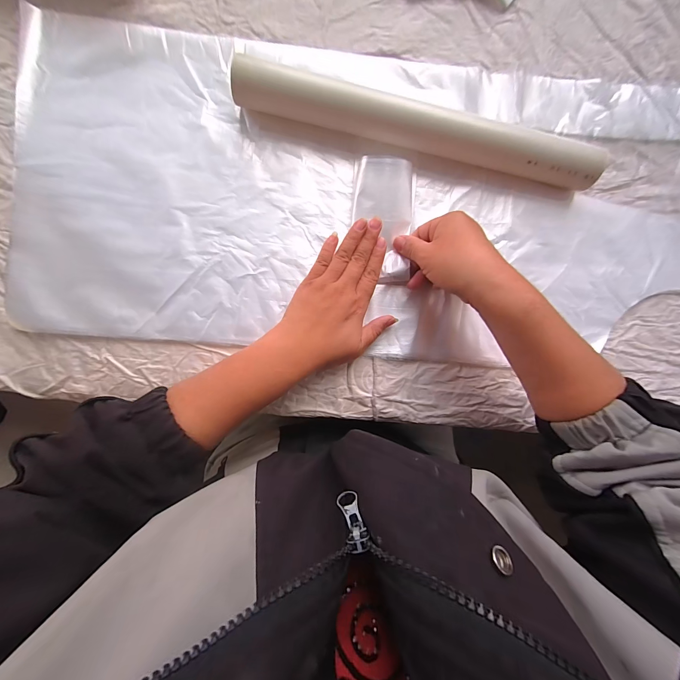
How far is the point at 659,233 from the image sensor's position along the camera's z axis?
33.0cm

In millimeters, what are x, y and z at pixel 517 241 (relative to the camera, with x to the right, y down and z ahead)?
(189, -105, 325)

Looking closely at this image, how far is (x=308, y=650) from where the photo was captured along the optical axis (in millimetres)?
114

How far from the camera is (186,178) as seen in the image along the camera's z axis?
0.990 ft

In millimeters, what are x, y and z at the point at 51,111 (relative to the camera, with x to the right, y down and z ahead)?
(-270, -214, 286)

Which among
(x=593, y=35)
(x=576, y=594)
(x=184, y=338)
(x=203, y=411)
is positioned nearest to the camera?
(x=576, y=594)

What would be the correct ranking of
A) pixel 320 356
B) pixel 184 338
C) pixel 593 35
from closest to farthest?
pixel 320 356 → pixel 184 338 → pixel 593 35

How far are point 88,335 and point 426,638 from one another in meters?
0.351

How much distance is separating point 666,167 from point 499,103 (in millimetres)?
200

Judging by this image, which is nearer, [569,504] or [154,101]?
[569,504]

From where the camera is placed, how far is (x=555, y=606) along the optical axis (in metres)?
0.130

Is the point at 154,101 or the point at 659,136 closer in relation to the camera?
the point at 154,101

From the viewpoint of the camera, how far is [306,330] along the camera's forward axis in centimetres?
27.1

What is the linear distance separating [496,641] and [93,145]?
45.2cm

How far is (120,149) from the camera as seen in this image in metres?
0.296

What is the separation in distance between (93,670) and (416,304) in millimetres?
318

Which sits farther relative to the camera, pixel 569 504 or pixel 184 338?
pixel 184 338

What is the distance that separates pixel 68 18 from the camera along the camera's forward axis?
0.291 m

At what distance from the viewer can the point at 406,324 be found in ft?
1.045

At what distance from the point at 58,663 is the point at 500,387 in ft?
1.182

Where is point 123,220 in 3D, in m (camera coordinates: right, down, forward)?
(-0.212, -0.117, 0.298)

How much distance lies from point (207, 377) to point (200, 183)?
0.196 meters

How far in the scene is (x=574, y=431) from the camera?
0.235m
